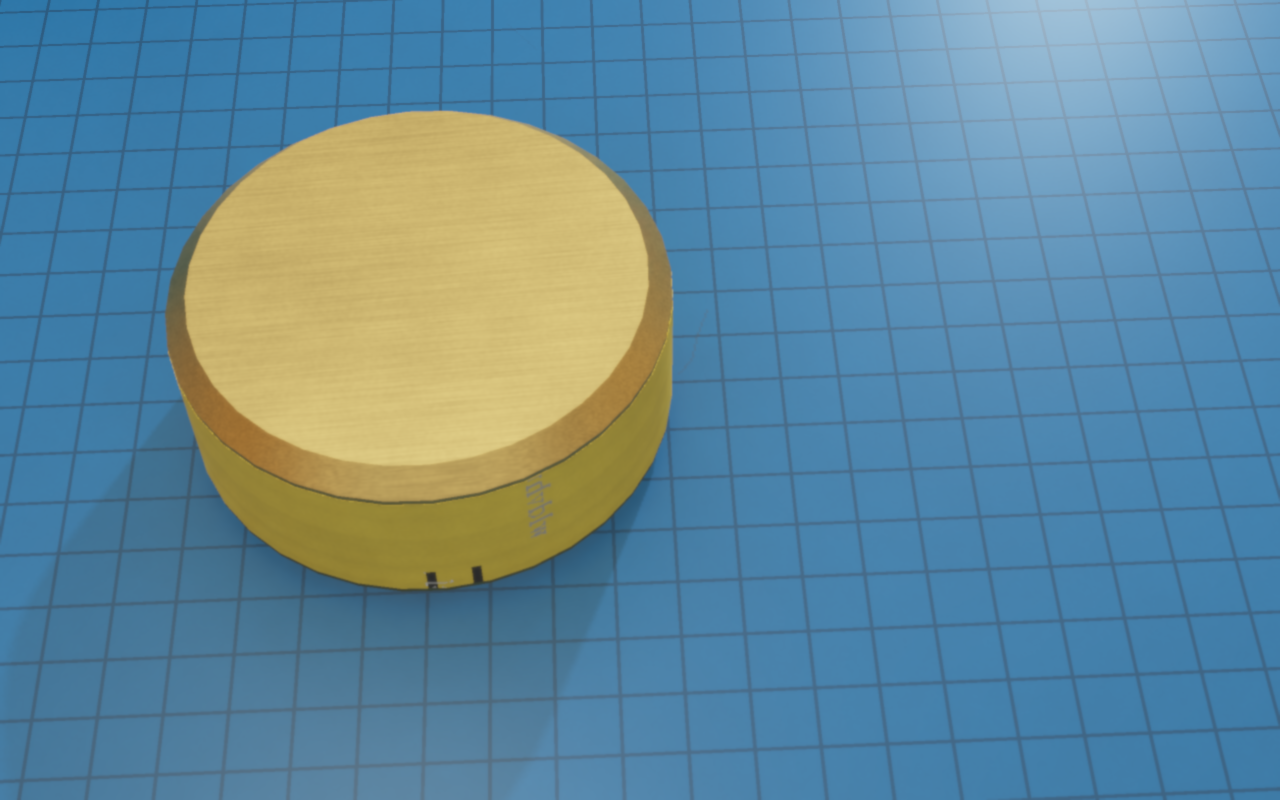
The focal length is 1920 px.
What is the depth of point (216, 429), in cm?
30.5
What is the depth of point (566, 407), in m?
0.30
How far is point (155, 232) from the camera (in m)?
0.37
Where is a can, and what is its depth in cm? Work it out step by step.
Location: (425, 348)
Edge pixels: (168, 350), (671, 350)
Size in pixels = 671 - 168 = 503 px
True size ≈ 8.2 cm
Distance from the camera = focal length · true size / size in pixels = 1920 · 8.2 / 503 = 31.3 cm
